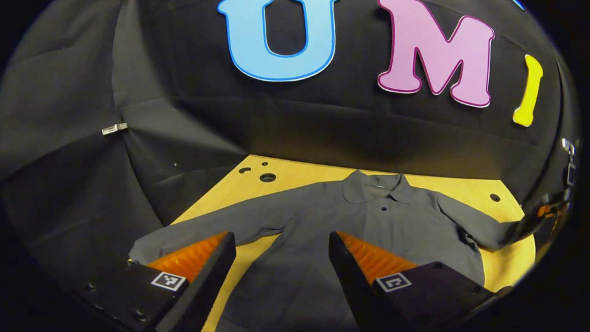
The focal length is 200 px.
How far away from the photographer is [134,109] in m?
0.52

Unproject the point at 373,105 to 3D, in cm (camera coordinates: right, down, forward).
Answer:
(20.6, -17.3, 45.6)

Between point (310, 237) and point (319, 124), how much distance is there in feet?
1.12

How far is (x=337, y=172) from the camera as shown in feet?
2.05

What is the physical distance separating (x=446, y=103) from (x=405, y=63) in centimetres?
16.4

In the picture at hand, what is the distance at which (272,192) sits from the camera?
53.5cm

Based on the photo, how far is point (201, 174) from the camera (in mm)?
705

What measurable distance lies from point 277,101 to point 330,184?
0.30 metres

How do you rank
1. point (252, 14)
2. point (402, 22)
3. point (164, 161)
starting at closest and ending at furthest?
point (402, 22) < point (252, 14) < point (164, 161)

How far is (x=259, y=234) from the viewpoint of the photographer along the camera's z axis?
1.296 ft

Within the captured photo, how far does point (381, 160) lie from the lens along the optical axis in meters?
0.56

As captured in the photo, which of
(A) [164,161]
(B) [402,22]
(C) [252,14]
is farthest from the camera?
(A) [164,161]

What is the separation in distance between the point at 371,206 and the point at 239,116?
485mm

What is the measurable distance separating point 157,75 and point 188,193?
0.53 m

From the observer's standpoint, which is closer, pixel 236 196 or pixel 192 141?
pixel 236 196

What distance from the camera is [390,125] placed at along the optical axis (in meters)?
0.48

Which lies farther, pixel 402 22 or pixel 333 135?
pixel 333 135

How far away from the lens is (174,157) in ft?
2.11

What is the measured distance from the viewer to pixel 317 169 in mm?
643

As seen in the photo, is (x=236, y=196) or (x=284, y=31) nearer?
(x=284, y=31)

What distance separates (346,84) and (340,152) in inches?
9.33

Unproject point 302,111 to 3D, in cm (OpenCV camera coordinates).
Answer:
(2.2, -17.1, 52.4)

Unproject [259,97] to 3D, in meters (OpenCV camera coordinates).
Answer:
(-0.099, -0.221, 0.519)
